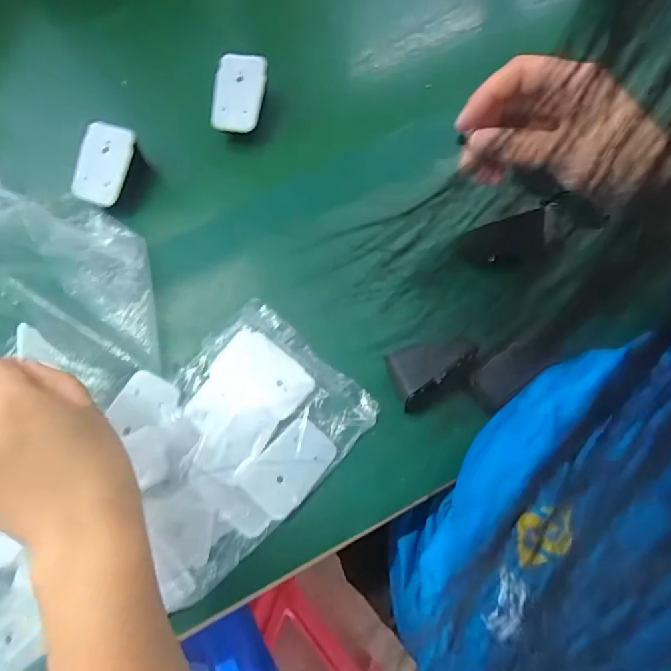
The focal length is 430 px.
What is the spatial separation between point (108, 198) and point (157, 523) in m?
0.274

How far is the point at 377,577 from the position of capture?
484mm

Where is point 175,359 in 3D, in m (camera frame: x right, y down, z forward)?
(-0.132, 0.020, 0.354)

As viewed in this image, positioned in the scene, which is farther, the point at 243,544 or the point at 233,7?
the point at 233,7

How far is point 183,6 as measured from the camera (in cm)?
54.4

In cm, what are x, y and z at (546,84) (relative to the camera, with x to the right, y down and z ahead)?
(12.5, -14.9, 25.5)

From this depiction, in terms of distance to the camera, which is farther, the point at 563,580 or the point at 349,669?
the point at 349,669

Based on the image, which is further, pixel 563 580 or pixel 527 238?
pixel 527 238

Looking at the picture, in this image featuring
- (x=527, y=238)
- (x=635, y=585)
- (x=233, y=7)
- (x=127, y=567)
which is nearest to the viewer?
(x=635, y=585)

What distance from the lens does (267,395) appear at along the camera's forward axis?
336 millimetres

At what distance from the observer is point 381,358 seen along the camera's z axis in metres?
0.354

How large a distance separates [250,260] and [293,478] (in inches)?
7.43

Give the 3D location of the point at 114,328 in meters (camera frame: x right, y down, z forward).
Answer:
(-0.183, -0.006, 0.354)

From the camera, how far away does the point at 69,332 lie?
0.347 m

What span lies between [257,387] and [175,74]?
54.4 cm

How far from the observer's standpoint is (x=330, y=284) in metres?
0.373

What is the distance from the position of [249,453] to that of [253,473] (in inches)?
0.58

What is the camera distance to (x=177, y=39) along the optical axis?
1.917ft

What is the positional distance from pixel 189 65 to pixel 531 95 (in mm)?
547

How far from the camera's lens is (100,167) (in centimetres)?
37.6

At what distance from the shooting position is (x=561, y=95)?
26.0 cm

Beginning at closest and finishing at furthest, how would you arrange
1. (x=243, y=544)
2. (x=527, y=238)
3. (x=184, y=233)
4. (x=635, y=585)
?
(x=635, y=585)
(x=243, y=544)
(x=527, y=238)
(x=184, y=233)

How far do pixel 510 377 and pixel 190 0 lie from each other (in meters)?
0.594
